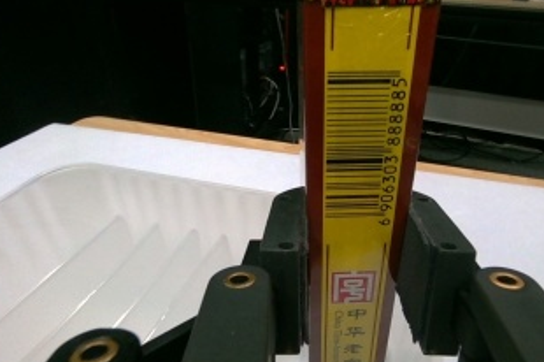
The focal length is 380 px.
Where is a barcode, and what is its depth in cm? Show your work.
Location: (357, 94)
Edges: (358, 216), (363, 70)
Size in the image = √((363 - 358)² + (216 - 70)²) = 146 px
Real size ≈ 3.0 cm
Depth = focal length × real size / size in the image = 380 × 3.0 / 146 = 7.8 cm
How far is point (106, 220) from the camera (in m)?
0.242
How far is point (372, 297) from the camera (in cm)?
9.4
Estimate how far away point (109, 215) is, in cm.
24.0
